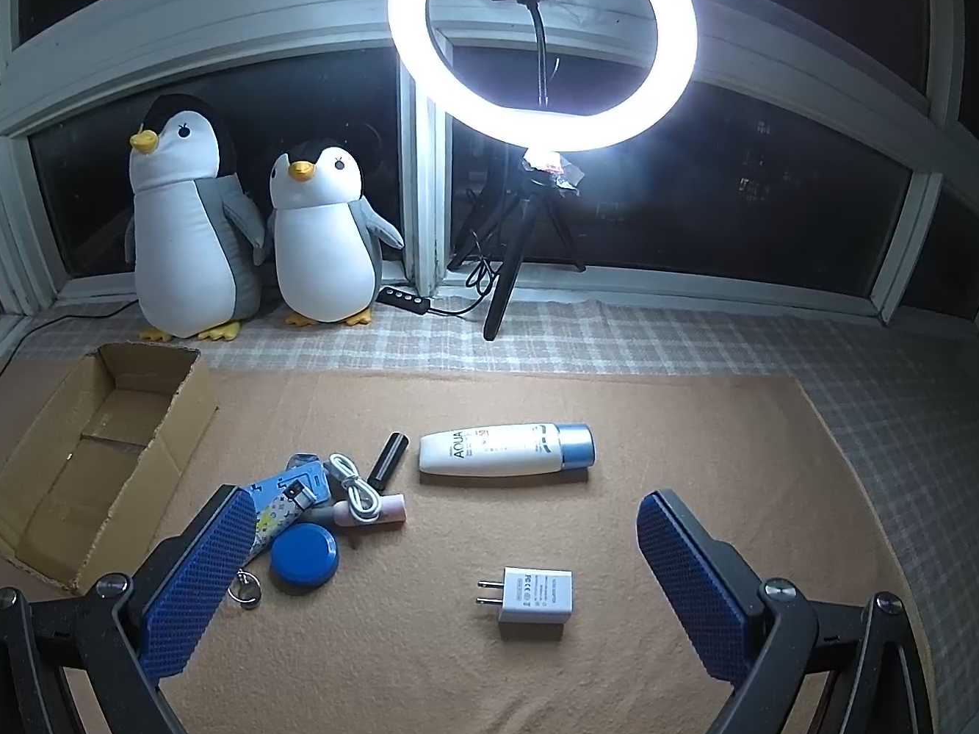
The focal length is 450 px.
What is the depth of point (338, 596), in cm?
28.1
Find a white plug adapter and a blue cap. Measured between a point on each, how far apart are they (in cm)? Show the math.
White plug adapter: at (537, 596), depth ≈ 26.2 cm
Blue cap: at (579, 453), depth ≈ 35.2 cm
Offset across the image ≈ 9.1 cm
Depth offset = 35.2 - 26.2 = 9.0 cm
Distance = √(offset across the image² + depth offset²) = √(9.1² + 9.0²) = 12.8 cm
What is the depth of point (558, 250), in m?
0.604
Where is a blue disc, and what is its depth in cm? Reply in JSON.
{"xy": [305, 556], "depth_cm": 29.1}
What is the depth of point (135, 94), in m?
0.435
